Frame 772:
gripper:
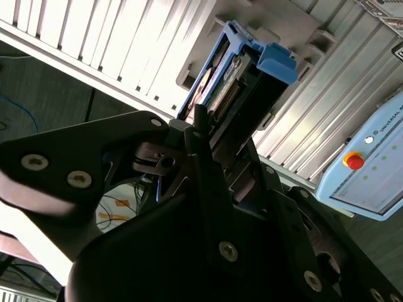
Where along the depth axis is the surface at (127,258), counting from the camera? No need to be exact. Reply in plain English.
The camera is 6 cm from the surface at (127,258).
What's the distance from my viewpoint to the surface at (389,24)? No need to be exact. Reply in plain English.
40 cm from the camera.
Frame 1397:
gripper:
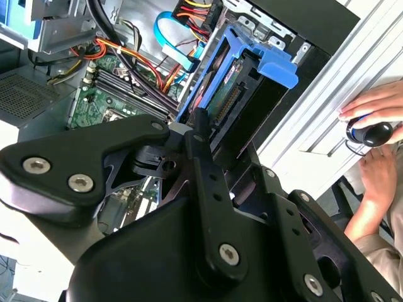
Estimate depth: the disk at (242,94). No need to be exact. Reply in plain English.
I'd say 13 cm.
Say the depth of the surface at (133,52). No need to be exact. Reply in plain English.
Roughly 30 cm.
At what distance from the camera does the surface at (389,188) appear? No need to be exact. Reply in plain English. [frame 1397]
52 cm from the camera.
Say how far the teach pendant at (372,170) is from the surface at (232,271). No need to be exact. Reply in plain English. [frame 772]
59 cm
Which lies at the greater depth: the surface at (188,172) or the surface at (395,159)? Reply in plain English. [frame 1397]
The surface at (395,159), by depth.
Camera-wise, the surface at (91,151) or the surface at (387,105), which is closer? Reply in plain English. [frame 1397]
Closer: the surface at (91,151)
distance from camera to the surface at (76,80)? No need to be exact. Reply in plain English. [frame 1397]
Depth: 42 cm.
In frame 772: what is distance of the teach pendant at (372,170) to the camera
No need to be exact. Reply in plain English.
Estimated at 53 cm.
